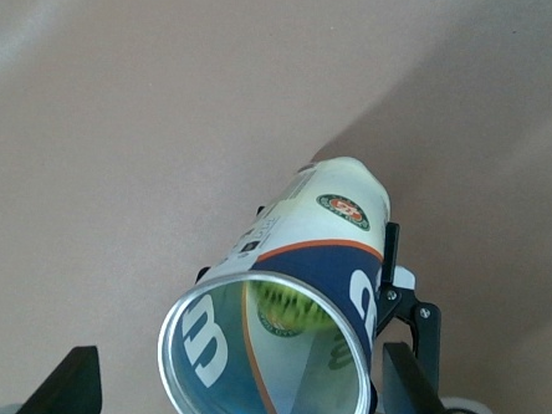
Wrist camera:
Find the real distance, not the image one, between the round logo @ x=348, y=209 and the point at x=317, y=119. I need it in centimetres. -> Around 14.3 cm.
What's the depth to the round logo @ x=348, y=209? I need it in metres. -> Around 0.207 m.
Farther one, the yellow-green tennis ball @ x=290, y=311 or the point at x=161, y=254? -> The point at x=161, y=254.
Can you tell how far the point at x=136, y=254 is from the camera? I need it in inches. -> Around 15.5 in.
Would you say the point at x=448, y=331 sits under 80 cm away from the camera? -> Yes.
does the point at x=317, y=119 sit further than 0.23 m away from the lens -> Yes.
